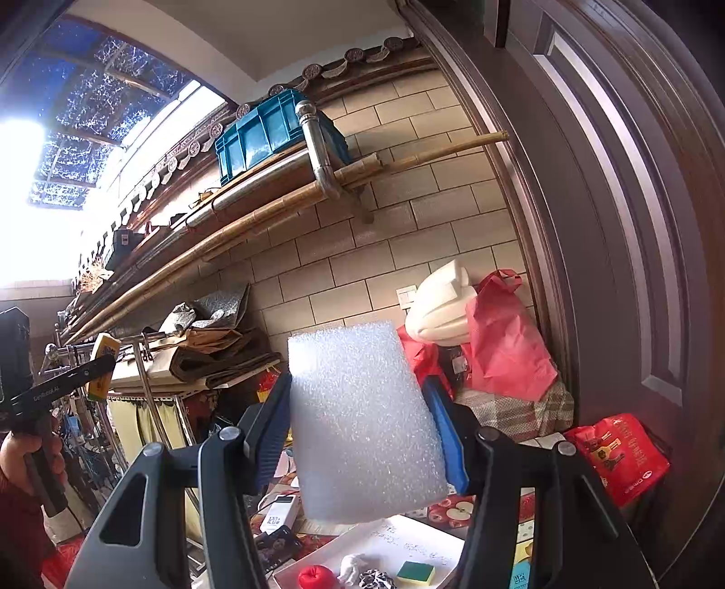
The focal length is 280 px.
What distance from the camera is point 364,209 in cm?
100.7

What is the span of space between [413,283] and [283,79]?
1.542 m

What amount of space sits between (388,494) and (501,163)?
103.5 cm

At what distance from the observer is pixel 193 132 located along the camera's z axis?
155.8cm

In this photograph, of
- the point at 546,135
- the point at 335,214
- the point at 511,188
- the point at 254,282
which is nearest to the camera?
the point at 546,135

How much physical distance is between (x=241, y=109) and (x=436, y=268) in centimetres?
129.8

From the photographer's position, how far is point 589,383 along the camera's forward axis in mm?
611

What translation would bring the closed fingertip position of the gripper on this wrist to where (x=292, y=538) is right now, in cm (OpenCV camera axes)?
(-15.2, 48.2, 32.6)

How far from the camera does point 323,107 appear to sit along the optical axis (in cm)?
118.3

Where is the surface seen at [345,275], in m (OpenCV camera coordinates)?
(-0.059, -0.137, 1.206)

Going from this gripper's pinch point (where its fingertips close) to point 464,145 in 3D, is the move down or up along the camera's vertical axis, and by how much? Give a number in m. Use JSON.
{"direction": "up", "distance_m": 0.506}

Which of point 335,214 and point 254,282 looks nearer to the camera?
point 335,214

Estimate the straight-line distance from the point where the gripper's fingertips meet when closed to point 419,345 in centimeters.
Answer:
74.5

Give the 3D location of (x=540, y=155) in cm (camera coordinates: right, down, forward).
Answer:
(53.6, -45.2, 61.2)

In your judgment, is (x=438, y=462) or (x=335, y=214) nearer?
(x=438, y=462)

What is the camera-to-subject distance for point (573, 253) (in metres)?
0.612

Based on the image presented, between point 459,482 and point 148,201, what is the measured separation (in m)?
2.205

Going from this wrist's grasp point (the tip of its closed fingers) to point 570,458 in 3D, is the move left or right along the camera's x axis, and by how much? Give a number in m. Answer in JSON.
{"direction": "right", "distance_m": 0.060}

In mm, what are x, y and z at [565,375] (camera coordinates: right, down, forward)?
(668, 222, 709)

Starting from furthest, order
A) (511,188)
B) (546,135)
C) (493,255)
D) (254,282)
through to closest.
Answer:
1. (254,282)
2. (493,255)
3. (511,188)
4. (546,135)

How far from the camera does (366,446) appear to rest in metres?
0.090

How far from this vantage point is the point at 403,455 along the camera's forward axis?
8.6 cm

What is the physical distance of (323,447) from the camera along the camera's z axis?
3.58 inches

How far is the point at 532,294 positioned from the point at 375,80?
1.238m

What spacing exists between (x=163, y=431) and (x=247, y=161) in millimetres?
1018

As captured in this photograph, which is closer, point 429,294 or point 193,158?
point 429,294

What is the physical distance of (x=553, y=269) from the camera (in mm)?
700
